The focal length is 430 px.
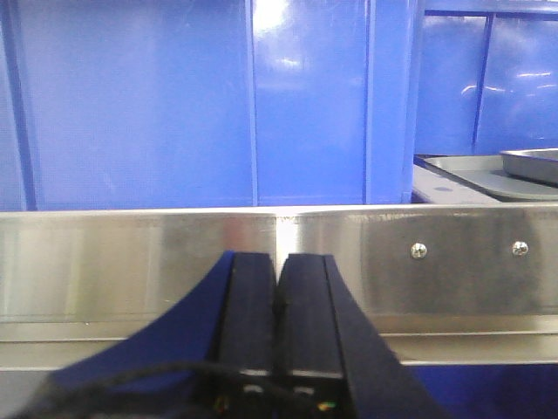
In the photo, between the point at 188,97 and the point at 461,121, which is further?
the point at 461,121

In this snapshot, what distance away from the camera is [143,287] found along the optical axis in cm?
25.0

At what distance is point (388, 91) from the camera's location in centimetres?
25.6

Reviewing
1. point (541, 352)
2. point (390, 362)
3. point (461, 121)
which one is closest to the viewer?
point (390, 362)

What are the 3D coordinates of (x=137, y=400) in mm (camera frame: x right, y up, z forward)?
(-17, -28, 57)

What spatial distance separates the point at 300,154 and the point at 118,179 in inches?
4.41

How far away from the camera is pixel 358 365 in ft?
0.24

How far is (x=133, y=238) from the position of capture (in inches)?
9.89

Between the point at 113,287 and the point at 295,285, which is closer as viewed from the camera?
the point at 295,285

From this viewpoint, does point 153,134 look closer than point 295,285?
No

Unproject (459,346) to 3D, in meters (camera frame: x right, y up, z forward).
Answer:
(0.110, -0.090, 0.250)

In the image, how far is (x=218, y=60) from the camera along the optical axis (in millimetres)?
251

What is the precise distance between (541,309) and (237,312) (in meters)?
0.23

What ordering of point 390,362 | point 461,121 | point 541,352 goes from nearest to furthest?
point 390,362, point 541,352, point 461,121

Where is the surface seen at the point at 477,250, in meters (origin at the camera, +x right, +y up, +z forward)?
(0.119, -0.035, 0.247)

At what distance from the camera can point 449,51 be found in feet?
1.68

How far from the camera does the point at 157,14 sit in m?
0.25

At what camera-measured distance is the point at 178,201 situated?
0.27 m

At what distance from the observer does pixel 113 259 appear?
0.827 feet

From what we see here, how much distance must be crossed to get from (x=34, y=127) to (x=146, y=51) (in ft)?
0.27

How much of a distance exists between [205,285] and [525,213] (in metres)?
0.22

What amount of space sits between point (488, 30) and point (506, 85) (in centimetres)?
6.9

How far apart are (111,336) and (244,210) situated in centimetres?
10.8
